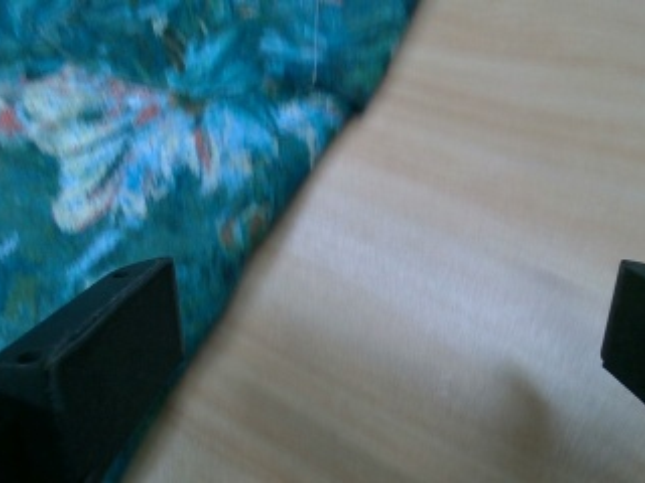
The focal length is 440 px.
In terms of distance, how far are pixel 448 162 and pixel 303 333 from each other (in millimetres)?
73

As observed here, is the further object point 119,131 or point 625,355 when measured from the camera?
point 119,131

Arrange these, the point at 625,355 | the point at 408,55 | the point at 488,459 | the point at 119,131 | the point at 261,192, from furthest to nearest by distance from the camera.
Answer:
1. the point at 408,55
2. the point at 119,131
3. the point at 261,192
4. the point at 488,459
5. the point at 625,355

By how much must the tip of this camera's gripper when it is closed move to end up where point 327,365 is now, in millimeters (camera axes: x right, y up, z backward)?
(-15, -26, -2)

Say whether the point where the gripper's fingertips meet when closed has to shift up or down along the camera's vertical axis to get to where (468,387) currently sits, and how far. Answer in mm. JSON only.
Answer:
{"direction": "down", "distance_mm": 30}

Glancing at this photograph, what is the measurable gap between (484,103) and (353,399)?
112mm

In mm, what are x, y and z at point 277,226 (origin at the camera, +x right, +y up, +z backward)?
(-14, 5, -135)

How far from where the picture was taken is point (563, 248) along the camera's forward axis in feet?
0.41

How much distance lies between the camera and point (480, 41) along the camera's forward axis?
17.0 centimetres

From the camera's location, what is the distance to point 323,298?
0.12 m

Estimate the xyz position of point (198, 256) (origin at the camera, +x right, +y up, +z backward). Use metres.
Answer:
(-0.032, -0.004, -0.118)

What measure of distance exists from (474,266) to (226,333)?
0.07m

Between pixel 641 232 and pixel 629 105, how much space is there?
54 millimetres

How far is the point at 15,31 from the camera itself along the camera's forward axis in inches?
7.25

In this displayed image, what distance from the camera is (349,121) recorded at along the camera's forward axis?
15.3 centimetres

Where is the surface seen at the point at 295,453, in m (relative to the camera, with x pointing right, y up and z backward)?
(-0.006, -0.050, -0.104)

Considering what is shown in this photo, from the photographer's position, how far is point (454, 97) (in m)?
0.16

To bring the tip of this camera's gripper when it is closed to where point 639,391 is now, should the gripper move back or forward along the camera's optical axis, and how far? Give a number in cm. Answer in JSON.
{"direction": "back", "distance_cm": 3.6}

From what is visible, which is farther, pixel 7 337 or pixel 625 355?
pixel 7 337

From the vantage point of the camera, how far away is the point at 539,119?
14.9cm

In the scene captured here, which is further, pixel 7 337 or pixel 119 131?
pixel 119 131

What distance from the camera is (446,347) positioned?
11.3 centimetres

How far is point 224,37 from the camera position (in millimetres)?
170

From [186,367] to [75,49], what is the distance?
135mm

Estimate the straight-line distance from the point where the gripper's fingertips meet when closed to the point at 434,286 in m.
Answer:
0.02

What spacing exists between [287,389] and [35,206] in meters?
0.09

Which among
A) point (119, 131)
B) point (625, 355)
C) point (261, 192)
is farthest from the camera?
point (119, 131)
